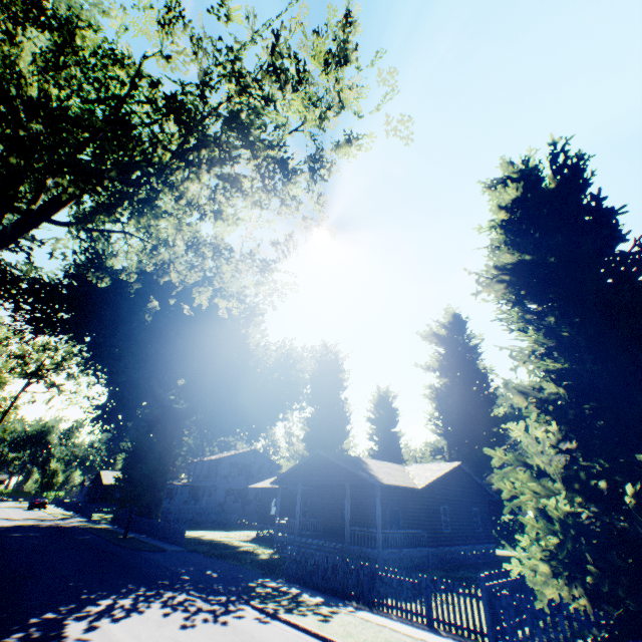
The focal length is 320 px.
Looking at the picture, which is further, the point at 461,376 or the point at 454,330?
the point at 454,330

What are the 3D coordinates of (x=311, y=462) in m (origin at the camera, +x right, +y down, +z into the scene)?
(-0.73, 10.81, 24.44)

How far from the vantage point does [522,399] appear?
9836 millimetres

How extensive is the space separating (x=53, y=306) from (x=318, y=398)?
2632 centimetres

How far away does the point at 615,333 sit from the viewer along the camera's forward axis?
27.5 ft

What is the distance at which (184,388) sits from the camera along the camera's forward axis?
4175 centimetres

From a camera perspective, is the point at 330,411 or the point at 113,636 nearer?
the point at 113,636

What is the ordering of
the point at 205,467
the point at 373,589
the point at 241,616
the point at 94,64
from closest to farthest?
the point at 94,64 → the point at 241,616 → the point at 373,589 → the point at 205,467

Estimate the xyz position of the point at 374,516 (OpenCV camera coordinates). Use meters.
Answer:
(4.08, 14.84, 24.42)

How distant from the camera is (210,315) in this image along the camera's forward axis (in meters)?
30.7

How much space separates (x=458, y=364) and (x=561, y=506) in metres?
30.7

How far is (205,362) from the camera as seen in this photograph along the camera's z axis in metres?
29.5

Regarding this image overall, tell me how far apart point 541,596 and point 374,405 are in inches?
1413

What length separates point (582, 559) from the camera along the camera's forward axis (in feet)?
24.8

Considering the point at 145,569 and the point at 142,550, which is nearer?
the point at 145,569

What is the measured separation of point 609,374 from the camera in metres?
8.37

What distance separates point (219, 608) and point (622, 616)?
36.1ft

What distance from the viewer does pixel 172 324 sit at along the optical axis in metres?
30.7

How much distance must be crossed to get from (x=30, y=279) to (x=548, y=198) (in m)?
38.8

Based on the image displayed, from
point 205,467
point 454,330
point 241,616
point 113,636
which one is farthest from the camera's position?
point 205,467

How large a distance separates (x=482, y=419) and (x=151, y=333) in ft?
113

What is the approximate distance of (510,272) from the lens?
10.8 m

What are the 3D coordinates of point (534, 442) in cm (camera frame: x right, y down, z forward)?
(533, 305, 802)
